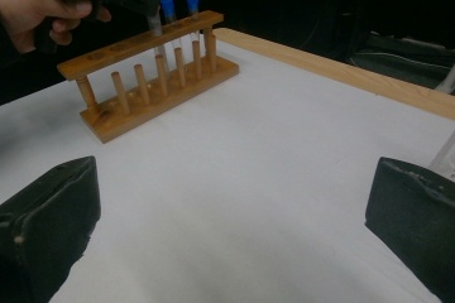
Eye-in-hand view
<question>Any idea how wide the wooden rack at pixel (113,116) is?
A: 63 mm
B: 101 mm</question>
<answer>B</answer>
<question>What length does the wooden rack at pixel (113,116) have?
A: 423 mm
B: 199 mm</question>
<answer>B</answer>
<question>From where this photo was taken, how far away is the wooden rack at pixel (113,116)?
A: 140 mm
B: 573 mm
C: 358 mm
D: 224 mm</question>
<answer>C</answer>
